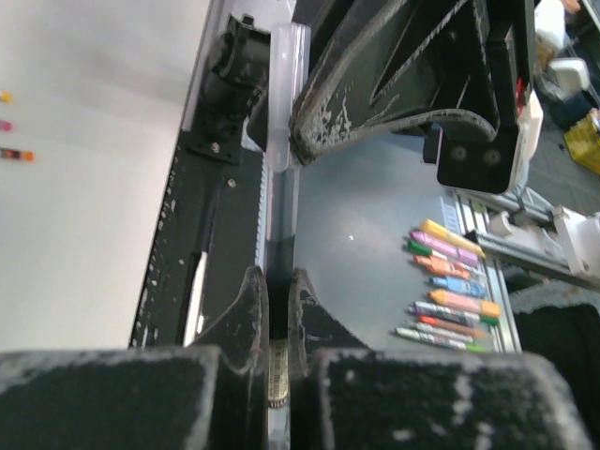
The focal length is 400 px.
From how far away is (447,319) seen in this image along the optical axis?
58.6cm

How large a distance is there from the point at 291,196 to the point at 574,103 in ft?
13.374

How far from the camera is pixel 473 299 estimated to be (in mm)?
625

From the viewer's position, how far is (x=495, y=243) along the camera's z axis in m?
0.714

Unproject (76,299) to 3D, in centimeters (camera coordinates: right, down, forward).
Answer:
(-21.5, 7.2, 37.7)

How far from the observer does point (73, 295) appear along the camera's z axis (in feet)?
1.238

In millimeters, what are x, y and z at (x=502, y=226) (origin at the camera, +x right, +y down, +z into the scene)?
(378, 3, 763)

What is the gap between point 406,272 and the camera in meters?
0.606

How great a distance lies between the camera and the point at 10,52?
457mm

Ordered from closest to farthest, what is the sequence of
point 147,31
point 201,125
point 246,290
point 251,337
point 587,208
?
point 251,337 < point 246,290 < point 201,125 < point 147,31 < point 587,208

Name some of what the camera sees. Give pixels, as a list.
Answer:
- wider clear cap [285,94]

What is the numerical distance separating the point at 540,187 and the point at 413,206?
2.491m

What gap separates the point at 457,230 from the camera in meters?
0.711

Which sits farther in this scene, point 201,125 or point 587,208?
point 587,208

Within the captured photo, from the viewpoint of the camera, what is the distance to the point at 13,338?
339 millimetres

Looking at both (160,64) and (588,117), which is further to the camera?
(588,117)

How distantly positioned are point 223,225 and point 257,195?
0.070m

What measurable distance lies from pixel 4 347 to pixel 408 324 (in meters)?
0.462
